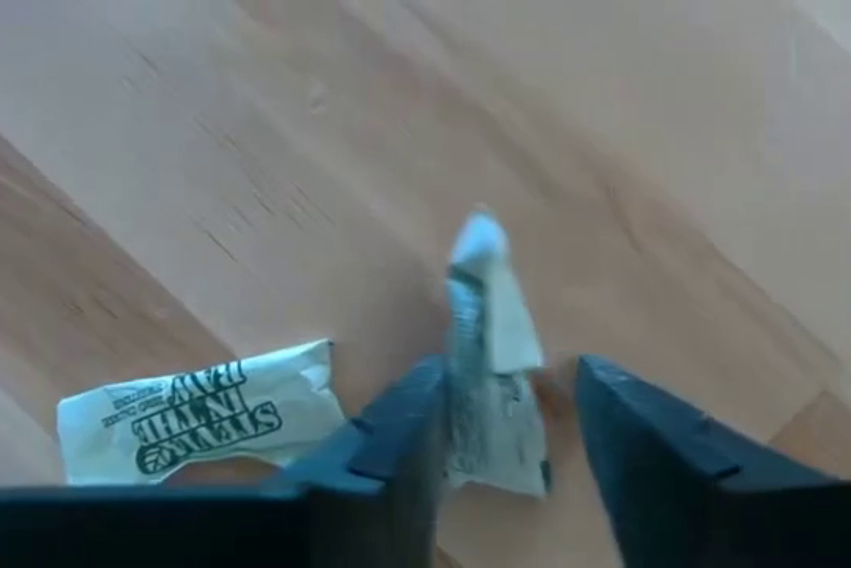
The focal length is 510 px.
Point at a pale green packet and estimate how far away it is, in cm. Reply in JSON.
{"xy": [495, 349], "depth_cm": 9.0}
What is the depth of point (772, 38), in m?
0.096
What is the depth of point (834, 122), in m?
0.097
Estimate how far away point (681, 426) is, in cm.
7.2
